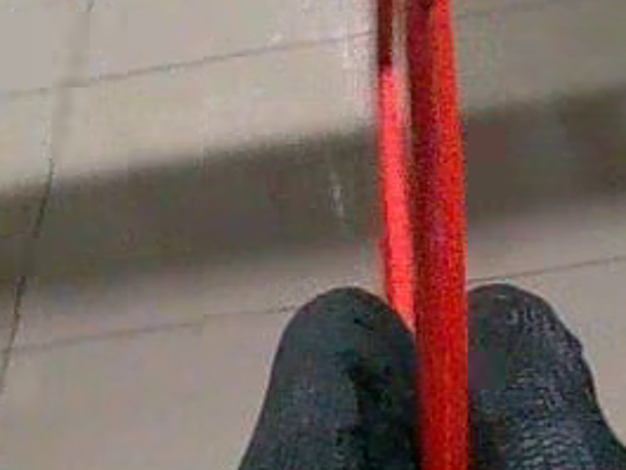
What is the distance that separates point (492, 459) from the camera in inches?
2.56

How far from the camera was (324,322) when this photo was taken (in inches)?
3.23

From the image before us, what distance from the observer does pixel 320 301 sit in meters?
0.088

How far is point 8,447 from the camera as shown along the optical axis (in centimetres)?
105.1

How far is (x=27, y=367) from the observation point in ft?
3.709

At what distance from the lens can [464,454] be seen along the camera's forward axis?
0.215 feet

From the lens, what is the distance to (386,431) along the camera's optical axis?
6.7 centimetres

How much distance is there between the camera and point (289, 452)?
0.216 ft

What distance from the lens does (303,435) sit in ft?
0.219

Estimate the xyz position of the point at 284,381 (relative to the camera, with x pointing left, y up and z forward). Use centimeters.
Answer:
(0.2, -1.2, 7.6)

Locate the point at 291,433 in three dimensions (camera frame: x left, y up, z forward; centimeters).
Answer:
(0.1, -1.4, 6.8)
